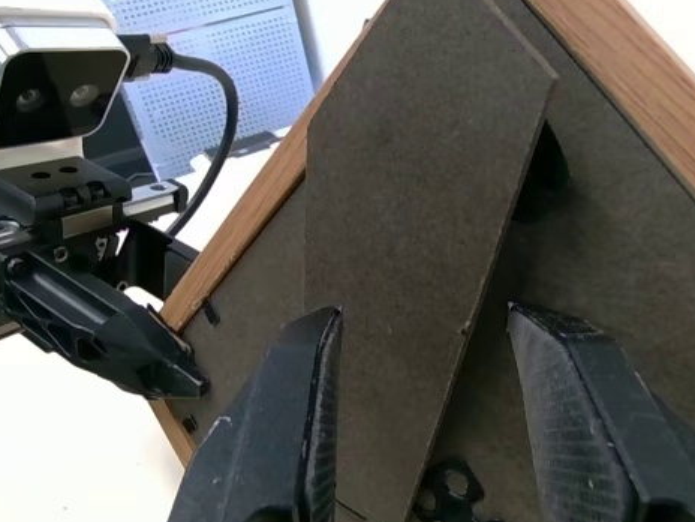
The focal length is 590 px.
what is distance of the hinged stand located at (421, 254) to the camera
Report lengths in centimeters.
Approximately 11.1 centimeters.
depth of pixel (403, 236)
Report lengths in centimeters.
Depth: 11.3 centimeters.
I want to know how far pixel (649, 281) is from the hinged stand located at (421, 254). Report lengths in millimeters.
roughly 39 millimeters
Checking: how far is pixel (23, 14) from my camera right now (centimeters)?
It's about 16.2 centimeters away.
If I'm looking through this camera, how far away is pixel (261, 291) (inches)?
That's 6.3 inches.
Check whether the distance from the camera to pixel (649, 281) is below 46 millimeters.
No.
